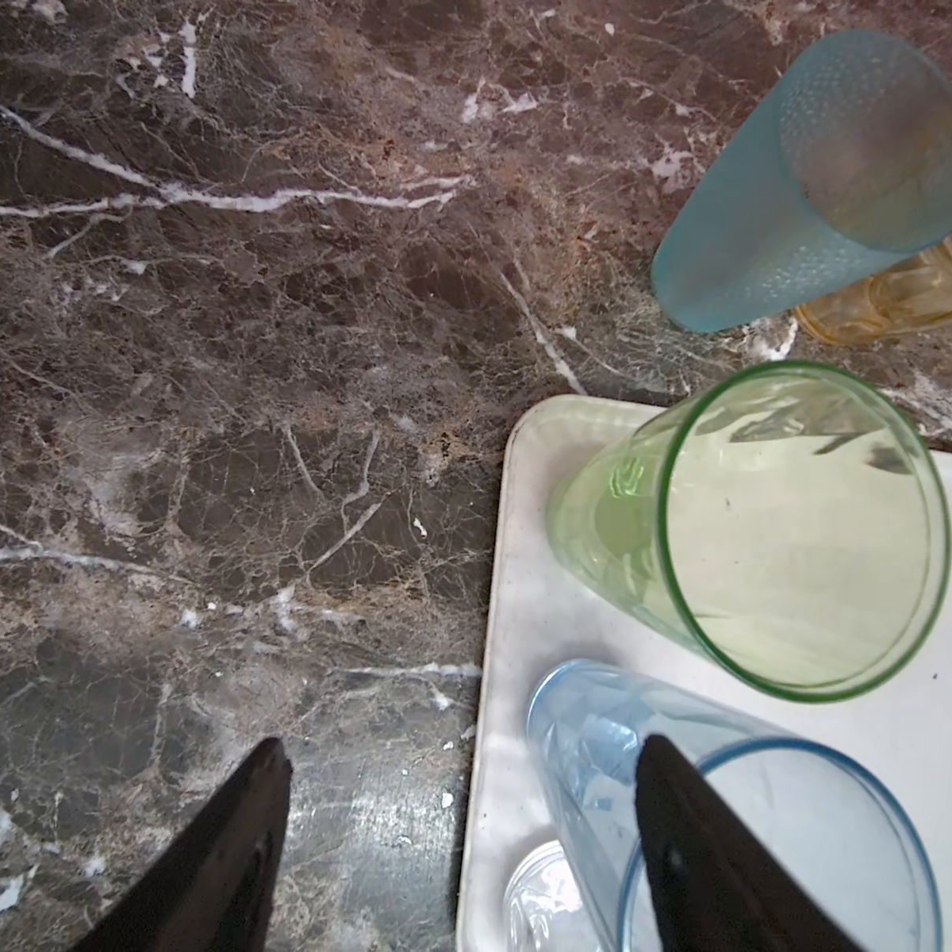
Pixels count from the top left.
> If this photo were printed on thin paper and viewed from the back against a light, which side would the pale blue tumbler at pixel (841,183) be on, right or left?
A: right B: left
B
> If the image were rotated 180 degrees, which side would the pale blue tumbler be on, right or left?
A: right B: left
B
